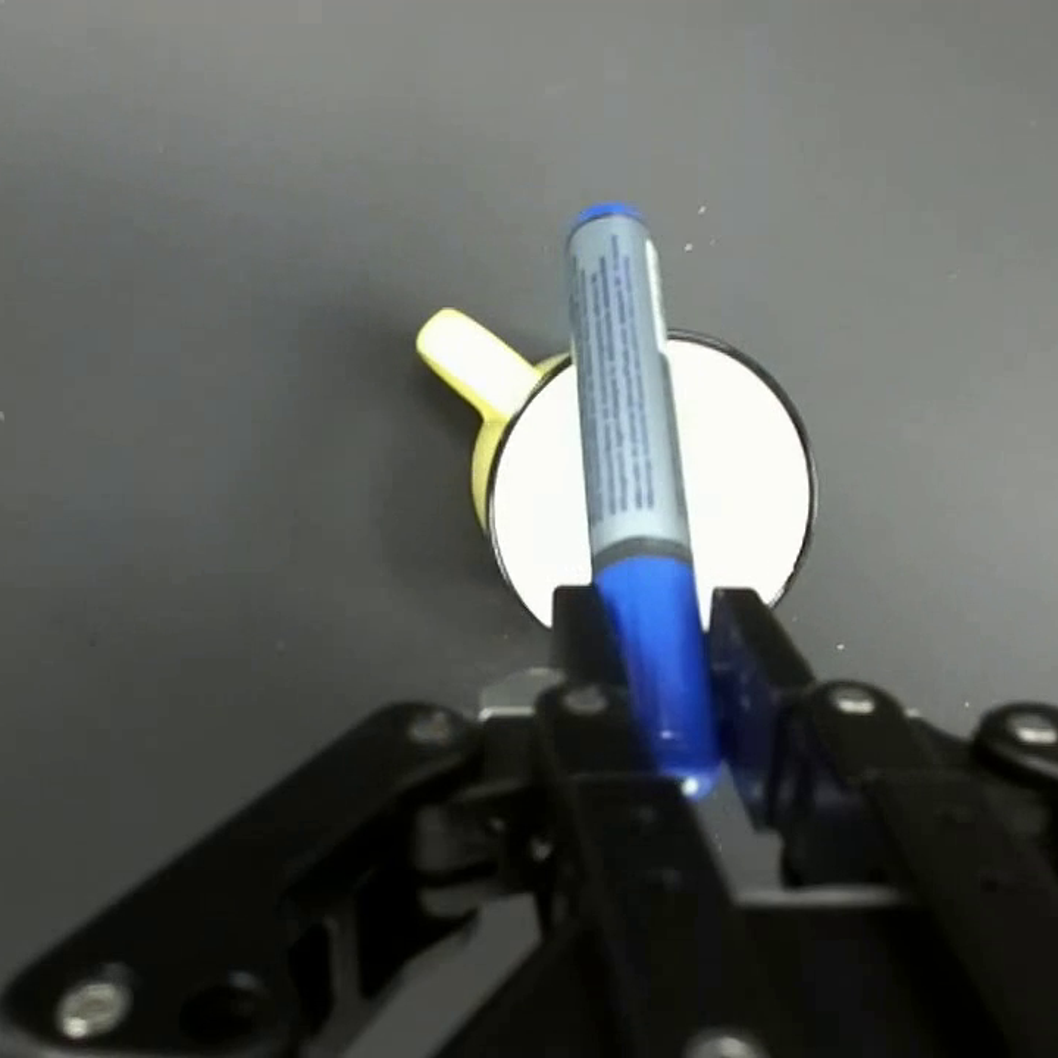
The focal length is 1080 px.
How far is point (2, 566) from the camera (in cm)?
37.5
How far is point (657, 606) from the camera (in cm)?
17.3
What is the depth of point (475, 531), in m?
0.391
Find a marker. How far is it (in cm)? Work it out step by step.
Pixel: (622, 376)
Opposite edges: (587, 507), (683, 495)
Span in pixels = sqrt((683 - 587)^2 + (507 - 495)^2) = 97 px
Physical span: about 1.7 cm
Depth = focal length * physical span / span in pixels = 1080 * 1.7 / 97 = 18.9 cm
